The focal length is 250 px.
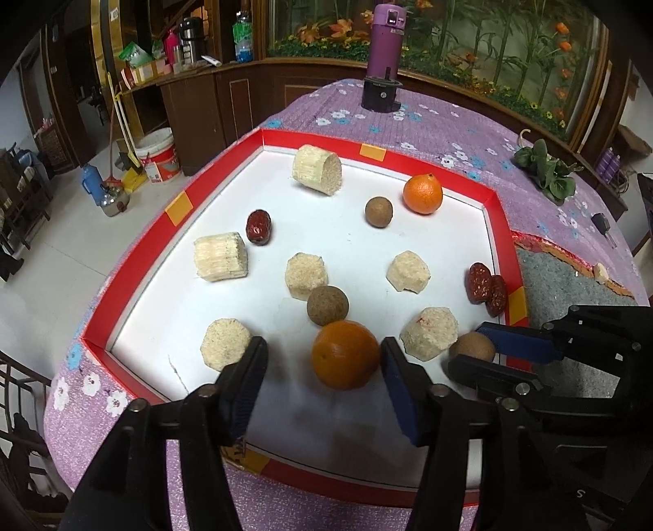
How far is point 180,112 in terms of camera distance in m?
1.050

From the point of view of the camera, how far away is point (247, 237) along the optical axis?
16.5 cm

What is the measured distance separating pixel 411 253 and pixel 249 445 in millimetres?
148

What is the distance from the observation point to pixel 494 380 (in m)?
0.091

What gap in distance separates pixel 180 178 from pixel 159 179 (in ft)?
0.520

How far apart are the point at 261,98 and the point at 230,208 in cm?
131.7

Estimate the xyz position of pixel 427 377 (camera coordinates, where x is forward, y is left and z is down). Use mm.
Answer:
(83, -39, 38)

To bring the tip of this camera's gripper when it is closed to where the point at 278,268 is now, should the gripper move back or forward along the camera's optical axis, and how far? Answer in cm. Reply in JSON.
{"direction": "forward", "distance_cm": 3.1}

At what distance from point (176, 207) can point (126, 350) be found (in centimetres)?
11.2

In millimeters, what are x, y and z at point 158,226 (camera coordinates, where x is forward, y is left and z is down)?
(153, 121, -36)

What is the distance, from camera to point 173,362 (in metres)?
0.123

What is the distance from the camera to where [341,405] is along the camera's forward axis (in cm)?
11.7

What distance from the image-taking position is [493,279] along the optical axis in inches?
6.06

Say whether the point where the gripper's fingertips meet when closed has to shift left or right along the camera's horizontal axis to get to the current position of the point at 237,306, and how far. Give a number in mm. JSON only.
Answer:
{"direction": "left", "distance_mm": 52}

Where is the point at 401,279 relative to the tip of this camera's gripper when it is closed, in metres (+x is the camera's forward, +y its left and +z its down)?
(0.018, -0.047, -0.033)

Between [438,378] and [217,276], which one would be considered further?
[217,276]

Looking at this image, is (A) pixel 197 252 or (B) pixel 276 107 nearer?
(A) pixel 197 252

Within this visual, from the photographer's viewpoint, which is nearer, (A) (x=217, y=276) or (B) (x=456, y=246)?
(A) (x=217, y=276)

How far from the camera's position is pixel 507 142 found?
388mm

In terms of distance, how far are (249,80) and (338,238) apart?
1340mm

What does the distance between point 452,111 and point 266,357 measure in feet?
2.047

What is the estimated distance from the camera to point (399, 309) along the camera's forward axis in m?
0.149

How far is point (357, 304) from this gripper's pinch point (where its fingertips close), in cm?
3.3

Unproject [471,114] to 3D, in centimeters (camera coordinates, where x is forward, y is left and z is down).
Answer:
(43.4, -35.3, -38.8)

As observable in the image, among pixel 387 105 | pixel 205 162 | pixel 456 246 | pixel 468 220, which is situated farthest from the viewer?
pixel 205 162

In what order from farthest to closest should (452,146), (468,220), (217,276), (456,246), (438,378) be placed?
(452,146)
(468,220)
(456,246)
(217,276)
(438,378)

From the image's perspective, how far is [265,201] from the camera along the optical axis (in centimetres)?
19.9
